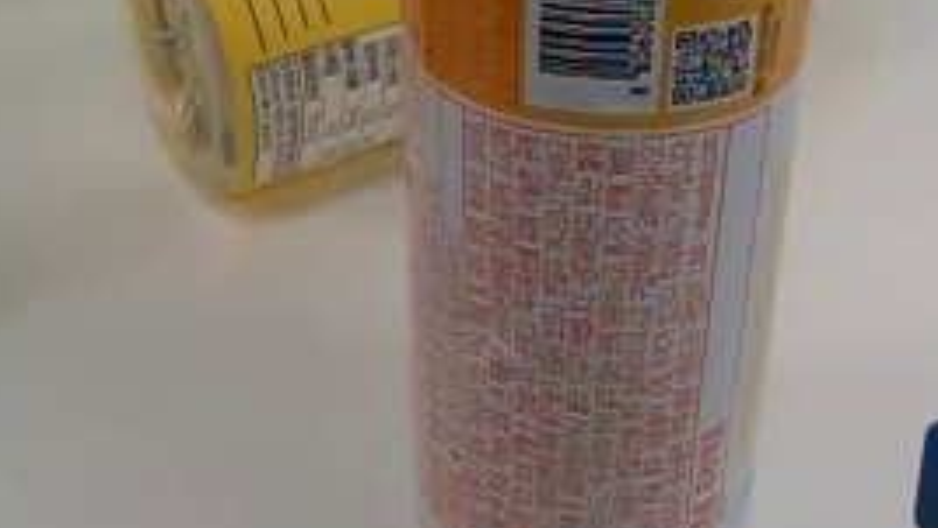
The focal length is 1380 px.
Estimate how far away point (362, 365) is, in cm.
25.5
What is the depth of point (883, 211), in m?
0.29
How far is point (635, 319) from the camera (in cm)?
17.1
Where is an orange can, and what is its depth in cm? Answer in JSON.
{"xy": [603, 113], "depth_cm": 15.6}
